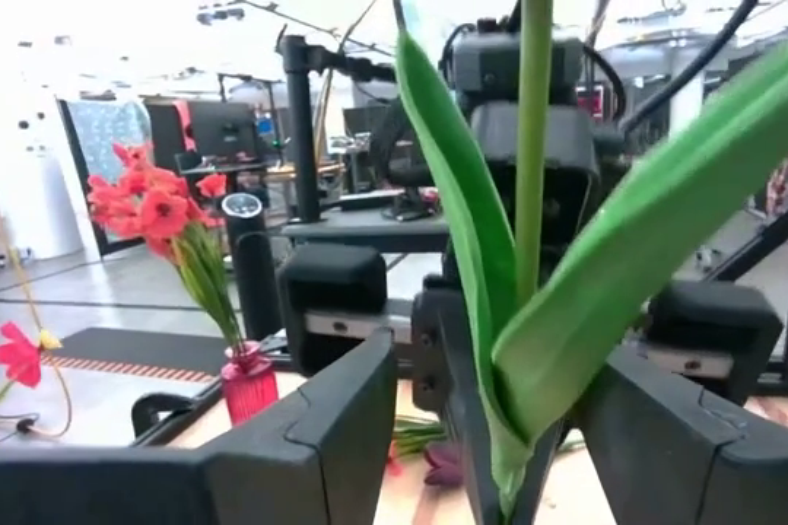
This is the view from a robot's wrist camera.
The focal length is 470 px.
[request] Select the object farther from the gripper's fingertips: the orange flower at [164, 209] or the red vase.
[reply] red vase
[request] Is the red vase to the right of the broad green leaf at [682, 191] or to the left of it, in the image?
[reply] left
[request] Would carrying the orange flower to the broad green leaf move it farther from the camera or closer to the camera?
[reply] closer
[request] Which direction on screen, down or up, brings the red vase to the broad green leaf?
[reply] up
